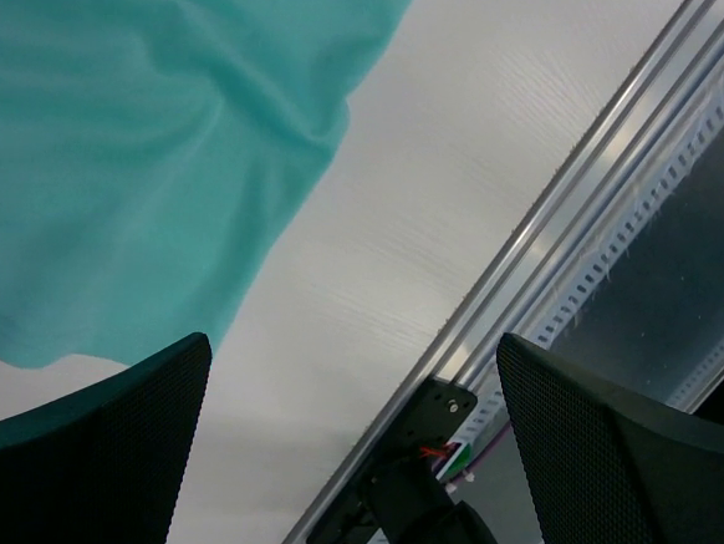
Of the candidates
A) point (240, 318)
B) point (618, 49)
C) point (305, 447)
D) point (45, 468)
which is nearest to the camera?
point (45, 468)

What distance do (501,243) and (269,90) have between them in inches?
8.12

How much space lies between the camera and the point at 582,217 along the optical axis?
38.6 centimetres

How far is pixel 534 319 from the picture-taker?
420mm

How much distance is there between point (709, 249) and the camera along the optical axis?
19.70 inches

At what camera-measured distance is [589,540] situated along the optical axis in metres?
0.091

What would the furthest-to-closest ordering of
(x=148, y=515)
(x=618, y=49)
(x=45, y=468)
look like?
1. (x=618, y=49)
2. (x=148, y=515)
3. (x=45, y=468)

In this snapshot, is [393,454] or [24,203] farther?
[393,454]

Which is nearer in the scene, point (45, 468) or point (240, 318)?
point (45, 468)

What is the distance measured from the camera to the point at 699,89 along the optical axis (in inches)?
14.76

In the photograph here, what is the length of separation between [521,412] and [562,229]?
0.288 m

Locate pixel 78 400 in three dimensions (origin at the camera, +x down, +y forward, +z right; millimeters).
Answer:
(25, 93, -55)

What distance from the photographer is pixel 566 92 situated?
1.046ft

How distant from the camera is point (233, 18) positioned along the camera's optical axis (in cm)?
21.0

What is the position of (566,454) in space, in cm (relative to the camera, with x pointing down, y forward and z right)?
(3.8, 10.0, 4.3)

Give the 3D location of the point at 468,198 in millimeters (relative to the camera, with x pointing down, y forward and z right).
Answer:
(-48, 324, 70)

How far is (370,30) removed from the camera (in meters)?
0.239

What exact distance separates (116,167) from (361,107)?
124 mm

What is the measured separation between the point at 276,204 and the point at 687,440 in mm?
222

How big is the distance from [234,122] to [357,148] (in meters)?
0.070

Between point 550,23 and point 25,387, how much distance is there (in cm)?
35.4

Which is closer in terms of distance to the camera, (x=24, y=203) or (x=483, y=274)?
(x=24, y=203)

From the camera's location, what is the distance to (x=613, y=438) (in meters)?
0.082
